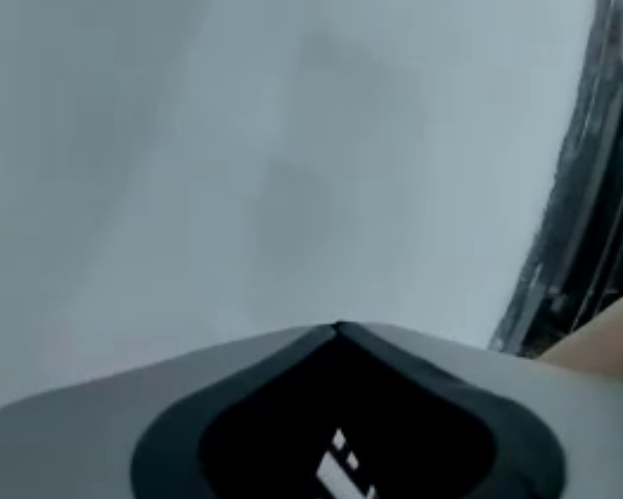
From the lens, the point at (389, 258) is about 16.9 inches away.
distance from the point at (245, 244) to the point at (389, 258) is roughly 7.0 inches
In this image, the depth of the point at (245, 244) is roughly 13.4 inches.
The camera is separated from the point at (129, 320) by 12.8 inches.
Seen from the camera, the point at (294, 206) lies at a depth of 13.6 inches.
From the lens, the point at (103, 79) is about 9.1 inches away.
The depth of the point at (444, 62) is 13.8 inches.
